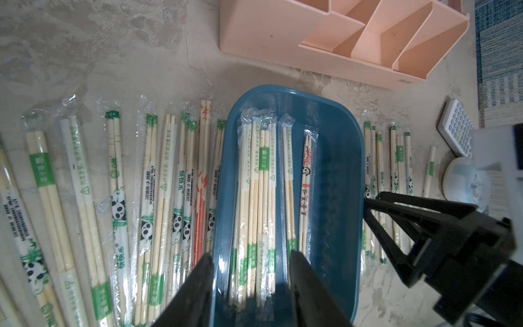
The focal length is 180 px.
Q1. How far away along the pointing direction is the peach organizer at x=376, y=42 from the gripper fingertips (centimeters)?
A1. 24.8

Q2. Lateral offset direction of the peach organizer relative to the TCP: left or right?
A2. right

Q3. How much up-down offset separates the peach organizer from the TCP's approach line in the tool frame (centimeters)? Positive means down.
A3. -11.0

